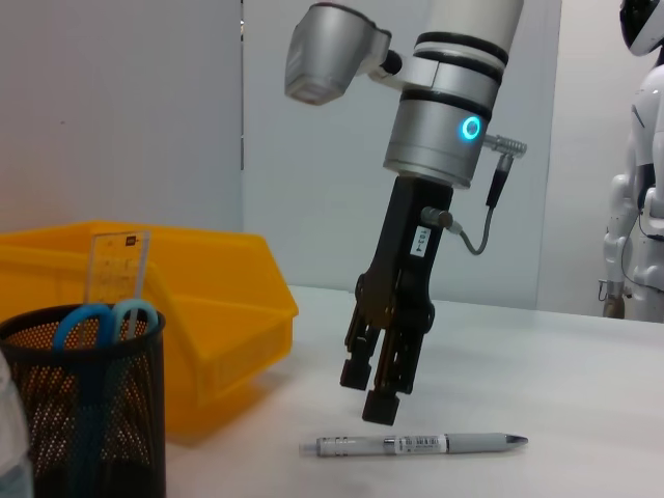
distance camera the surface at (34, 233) 52.4 cm
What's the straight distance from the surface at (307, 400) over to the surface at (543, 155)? 44.4 cm
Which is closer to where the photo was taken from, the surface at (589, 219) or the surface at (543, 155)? the surface at (543, 155)
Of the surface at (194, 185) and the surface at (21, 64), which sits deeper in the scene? the surface at (194, 185)
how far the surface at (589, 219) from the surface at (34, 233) 218.0 cm
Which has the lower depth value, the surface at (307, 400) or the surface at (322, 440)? the surface at (322, 440)
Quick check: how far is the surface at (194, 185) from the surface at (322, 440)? 44.6 cm
